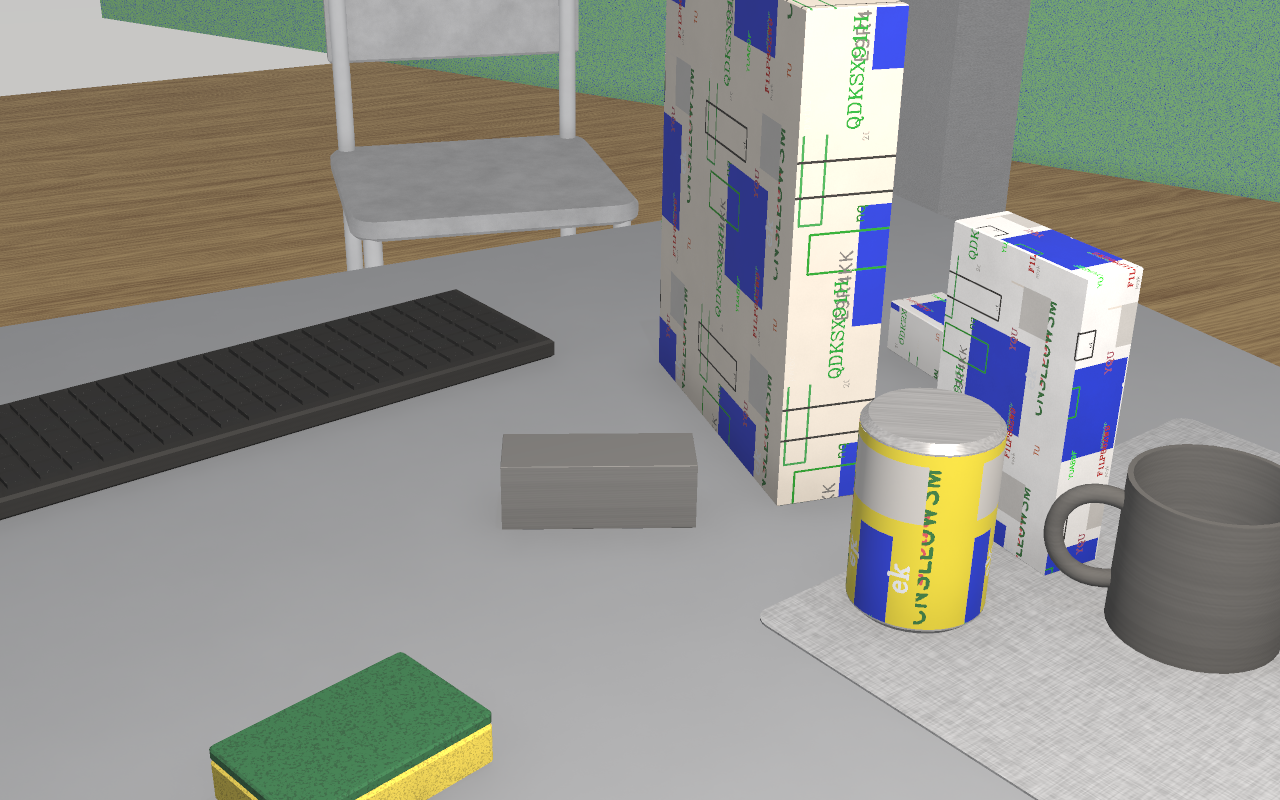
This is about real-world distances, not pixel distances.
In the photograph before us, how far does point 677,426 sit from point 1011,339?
0.258 metres

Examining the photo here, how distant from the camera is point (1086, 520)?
0.840 metres

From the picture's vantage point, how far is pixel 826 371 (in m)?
0.882

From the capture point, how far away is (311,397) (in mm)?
1001

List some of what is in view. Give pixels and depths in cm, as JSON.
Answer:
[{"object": "mug", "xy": [1187, 562], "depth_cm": 74.1}, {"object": "block", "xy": [598, 481], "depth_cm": 87.1}]

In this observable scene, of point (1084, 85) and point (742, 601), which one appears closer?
point (742, 601)

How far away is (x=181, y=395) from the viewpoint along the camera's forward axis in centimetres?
100.7

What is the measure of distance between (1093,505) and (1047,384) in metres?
0.080

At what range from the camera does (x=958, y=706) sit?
28.86 inches

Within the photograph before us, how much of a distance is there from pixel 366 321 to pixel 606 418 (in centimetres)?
21.8

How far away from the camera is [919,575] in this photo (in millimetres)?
770

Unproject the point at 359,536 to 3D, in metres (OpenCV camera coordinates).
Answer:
(-0.161, 0.078, 0.873)

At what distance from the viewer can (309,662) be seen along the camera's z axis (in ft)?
2.495

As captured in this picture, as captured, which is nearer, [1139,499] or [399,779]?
[399,779]

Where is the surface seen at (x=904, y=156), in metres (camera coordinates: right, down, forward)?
(0.539, -0.496, 3.101)

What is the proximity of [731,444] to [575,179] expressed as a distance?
1.507 meters

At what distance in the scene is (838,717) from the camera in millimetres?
726

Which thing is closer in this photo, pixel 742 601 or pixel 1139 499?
pixel 1139 499
